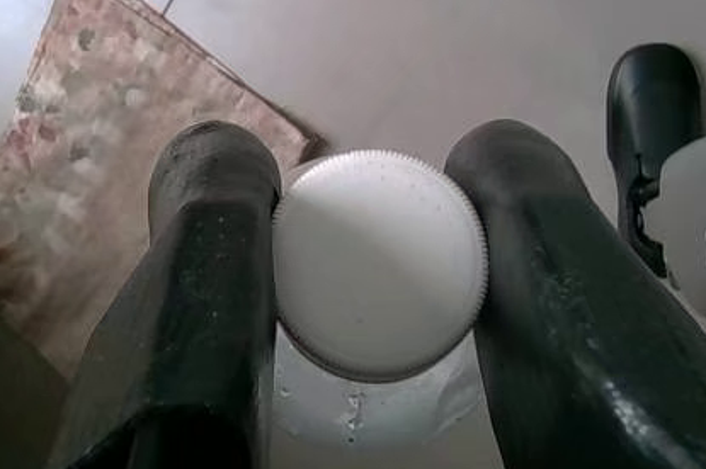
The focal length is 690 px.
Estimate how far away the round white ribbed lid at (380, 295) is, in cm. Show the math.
Physical size ≈ 2.6 cm
Edge pixels: (380, 152), (380, 379)
Size in the image = 379 − 152 = 227 px
Distance = focal length × physical size / size in the image = 690 × 2.6 / 227 = 7.9 cm
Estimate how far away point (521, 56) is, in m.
0.612
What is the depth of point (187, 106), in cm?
70.4
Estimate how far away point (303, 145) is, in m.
0.674
